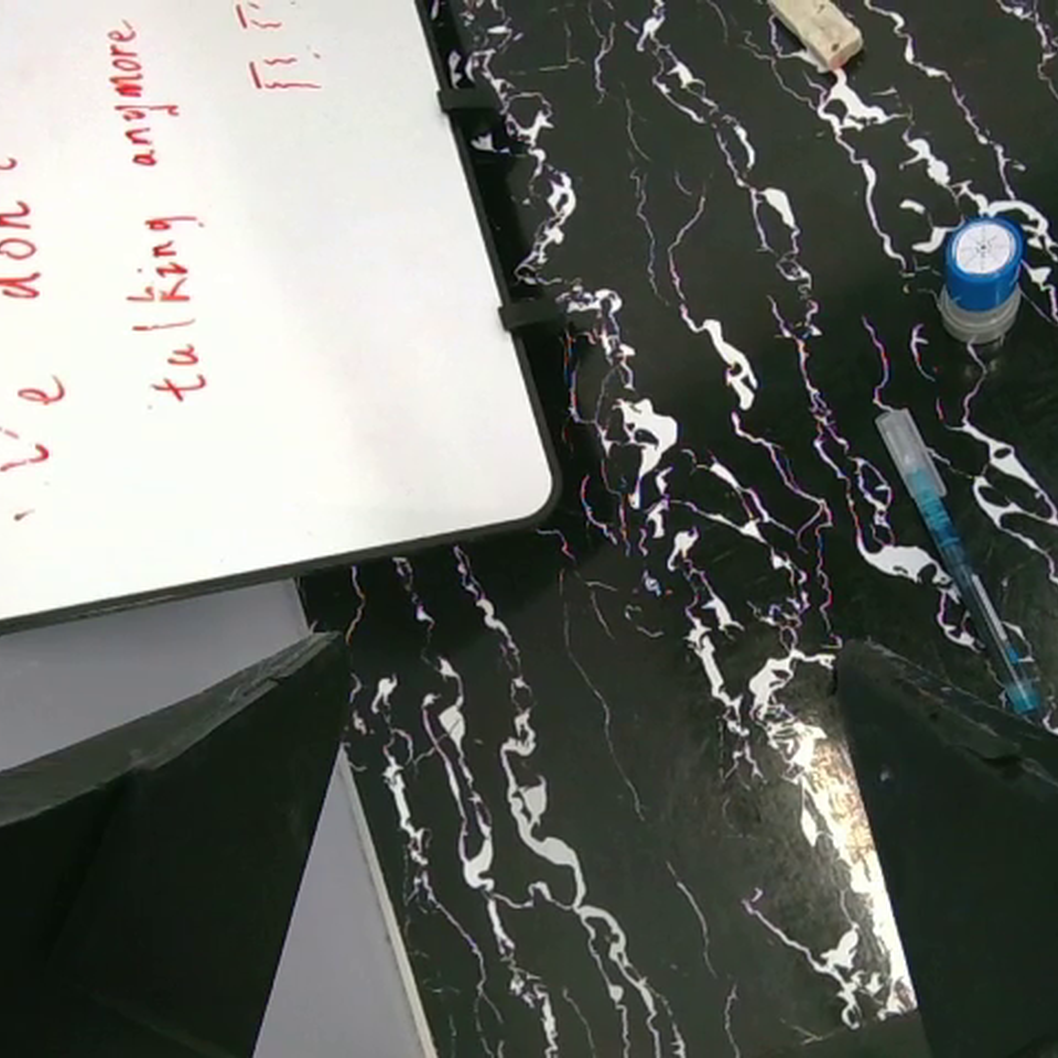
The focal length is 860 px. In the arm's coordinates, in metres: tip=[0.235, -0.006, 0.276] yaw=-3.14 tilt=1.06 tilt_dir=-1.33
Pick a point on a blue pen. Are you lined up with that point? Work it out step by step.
Blue pen: pixel (895, 424)
Spot straight below the gripper: (821, 663)
Offset right in the image ≈ 0.037 m
Offset up in the image ≈ 0.108 m
Image right, in the arm's axes = (cos(yaw), sin(yaw)) = (cos(-3.14), sin(-3.14)) = (-1.000, -0.002)
Image up, in the arm's axes = (-sin(yaw), cos(yaw)) = (0.002, -1.000)
Move = offset right · image right + offset up · image up = 0.037 · (-1.000, -0.002) + 0.108 · (0.002, -1.000) = (-0.037, -0.108) m
New position = tip + move = (0.235, -0.006) + (-0.037, -0.108) = (0.198, -0.114) m
Length of the move = √((-0.037)² + (-0.108)²) = 0.114 m
Lined up (within 0.02 m)? 0.114 ≥ 0.02, so no
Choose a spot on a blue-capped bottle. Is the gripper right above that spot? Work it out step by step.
Blue-capped bottle: pixel (979, 303)
Spot straight below the gripper: (821, 663)
Offset right in the image ≈ 0.073 m
Offset up in the image ≈ 0.146 m
Image right, in the arm's axes = (cos(yaw), sin(yaw)) = (cos(-3.14), sin(-3.14)) = (-1.000, -0.002)
Image up, in the arm's axes = (-sin(yaw), cos(yaw)) = (0.002, -1.000)
Move = offset right · image right + offset up · image up = 0.073 · (-1.000, -0.002) + 0.146 · (0.002, -1.000) = (-0.073, -0.146) m
New position = tip + move = (0.235, -0.006) + (-0.073, -0.146) = (0.162, -0.152) m
Length of the move = √((-0.073)² + (-0.146)²) = 0.163 m
Lined up (within 0.02 m)? 0.163 ≥ 0.02, so no
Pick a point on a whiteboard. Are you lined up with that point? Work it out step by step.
Whiteboard: pixel (206, 353)
Spot straight below the gripper: (821, 663)
Offset right in the image ≈ -0.266 m
Offset up in the image ≈ 0.141 m
Image right, in the arm's axes = (cos(yaw), sin(yaw)) = (cos(-3.14), sin(-3.14)) = (-1.000, -0.002)
Image up, in the arm's axes = (-sin(yaw), cos(yaw)) = (0.002, -1.000)
Move = offset right · image right + offset up · image up = -0.266 · (-1.000, -0.002) + 0.141 · (0.002, -1.000) = (0.266, -0.140) m
New position = tip + move = (0.235, -0.006) + (0.266, -0.140) = (0.501, -0.146) m
Length of the move = √(0.266² + (-0.140)²) = 0.301 m
Lined up (within 0.02 m)? 0.301 ≥ 0.02, so no
